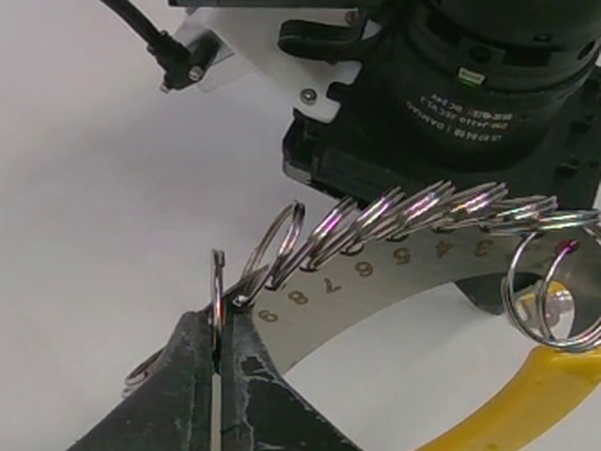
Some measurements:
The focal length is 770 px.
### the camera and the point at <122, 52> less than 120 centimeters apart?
yes

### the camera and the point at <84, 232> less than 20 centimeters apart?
no

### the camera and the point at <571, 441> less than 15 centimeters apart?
no

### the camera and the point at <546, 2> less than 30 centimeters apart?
yes

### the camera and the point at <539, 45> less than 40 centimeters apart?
yes

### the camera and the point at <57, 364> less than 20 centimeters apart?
no

